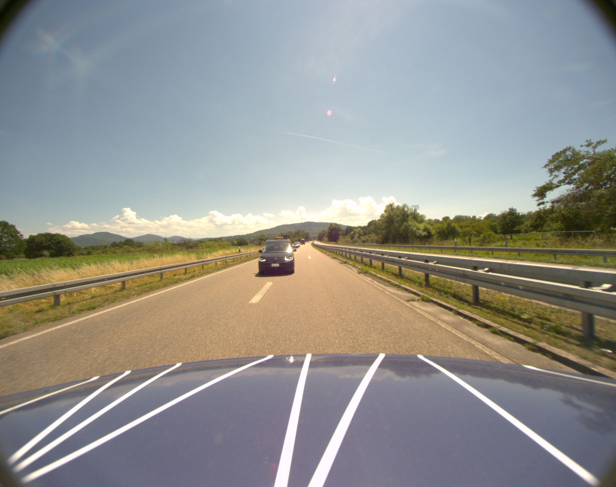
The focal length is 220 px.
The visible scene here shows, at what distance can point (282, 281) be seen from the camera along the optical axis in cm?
934

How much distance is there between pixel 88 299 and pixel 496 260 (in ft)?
71.5

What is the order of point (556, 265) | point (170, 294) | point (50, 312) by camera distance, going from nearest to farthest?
point (50, 312), point (170, 294), point (556, 265)

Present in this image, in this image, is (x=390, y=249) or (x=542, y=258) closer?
(x=542, y=258)

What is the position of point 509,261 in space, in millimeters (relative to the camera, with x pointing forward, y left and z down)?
(14198, -13144, 1013)

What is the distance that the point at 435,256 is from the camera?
19550 millimetres

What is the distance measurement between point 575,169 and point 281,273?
3543cm

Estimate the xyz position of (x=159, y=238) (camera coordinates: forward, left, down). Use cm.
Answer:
(6248, 4325, -212)

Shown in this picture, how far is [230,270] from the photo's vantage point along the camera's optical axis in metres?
14.3

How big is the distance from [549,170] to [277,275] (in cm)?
4040

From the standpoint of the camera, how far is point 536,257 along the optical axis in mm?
14261

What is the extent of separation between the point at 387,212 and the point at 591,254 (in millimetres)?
46390

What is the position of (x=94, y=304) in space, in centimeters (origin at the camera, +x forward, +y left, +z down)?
(629, 624, 170)

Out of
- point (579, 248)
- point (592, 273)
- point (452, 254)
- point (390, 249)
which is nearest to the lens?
point (592, 273)

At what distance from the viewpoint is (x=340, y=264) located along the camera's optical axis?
50.2ft

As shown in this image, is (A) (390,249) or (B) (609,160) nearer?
(B) (609,160)

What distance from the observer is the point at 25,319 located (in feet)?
16.1

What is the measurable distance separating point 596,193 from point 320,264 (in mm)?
31835

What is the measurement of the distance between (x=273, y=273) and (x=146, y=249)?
179ft

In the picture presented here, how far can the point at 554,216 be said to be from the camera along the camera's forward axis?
26.2 meters

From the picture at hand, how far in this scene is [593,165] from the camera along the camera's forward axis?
2479 centimetres

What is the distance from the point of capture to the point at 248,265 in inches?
679

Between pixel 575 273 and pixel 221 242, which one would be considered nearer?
pixel 575 273
